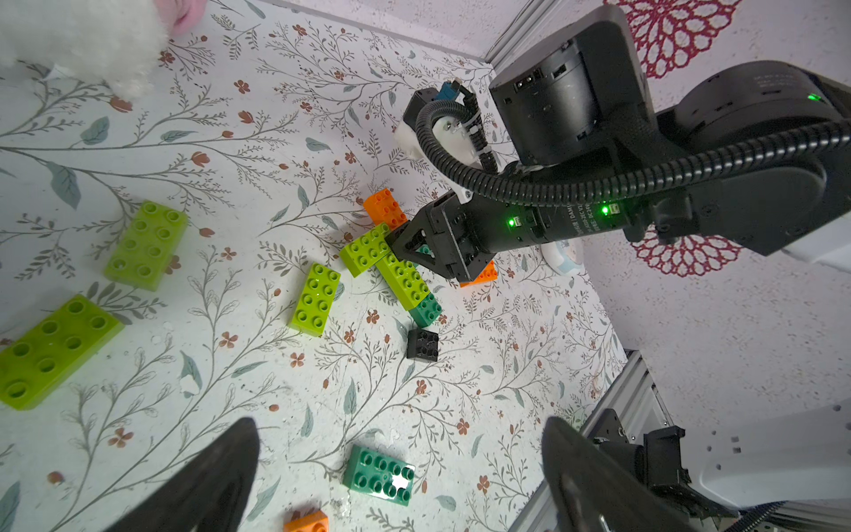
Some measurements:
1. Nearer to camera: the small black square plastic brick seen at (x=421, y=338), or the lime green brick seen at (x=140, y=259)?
lime green brick
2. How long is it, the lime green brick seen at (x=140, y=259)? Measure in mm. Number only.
66
